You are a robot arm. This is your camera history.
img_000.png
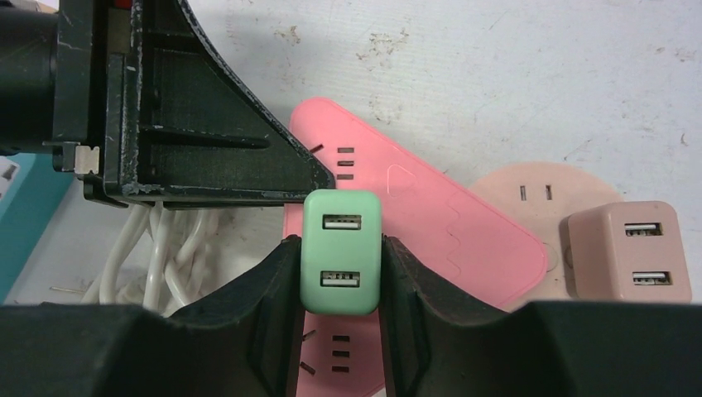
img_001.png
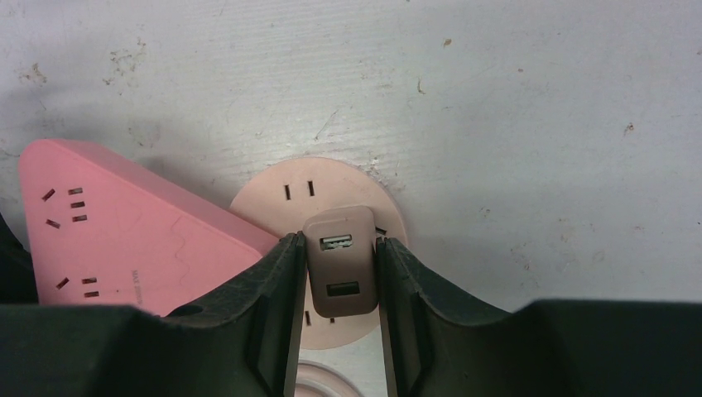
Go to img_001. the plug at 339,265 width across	25 millimeters
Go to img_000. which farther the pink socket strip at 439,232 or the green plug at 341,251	the pink socket strip
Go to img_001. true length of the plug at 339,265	42 millimeters
